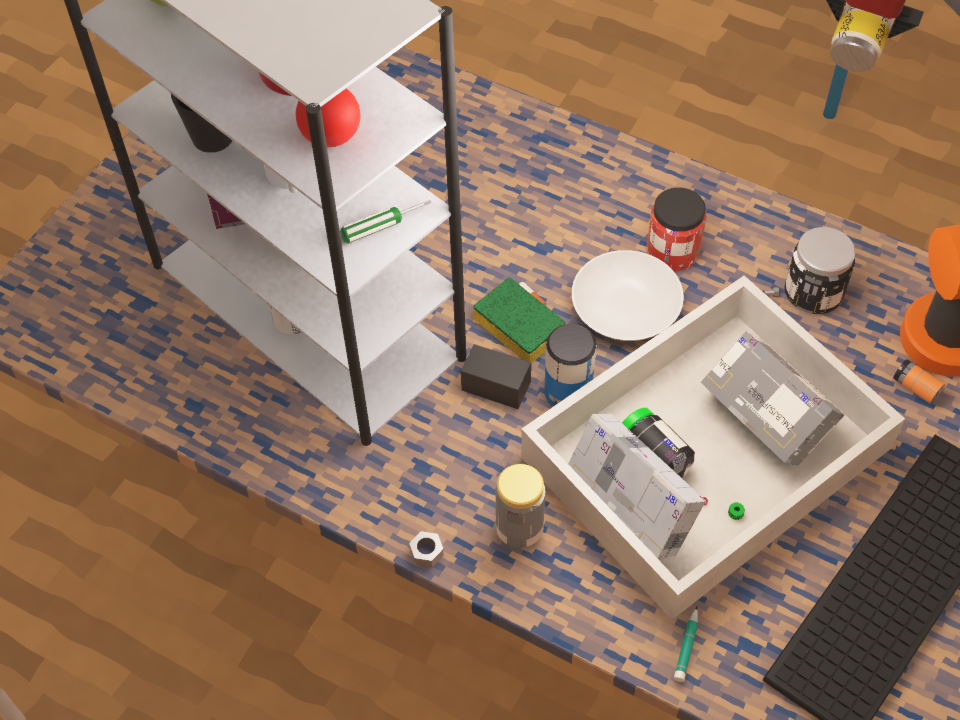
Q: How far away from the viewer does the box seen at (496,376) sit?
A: 193 cm.
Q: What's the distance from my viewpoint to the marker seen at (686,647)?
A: 175 cm.
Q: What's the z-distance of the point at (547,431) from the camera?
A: 188 cm.
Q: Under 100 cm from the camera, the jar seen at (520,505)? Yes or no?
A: No.
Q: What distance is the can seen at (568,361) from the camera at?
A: 186 cm.
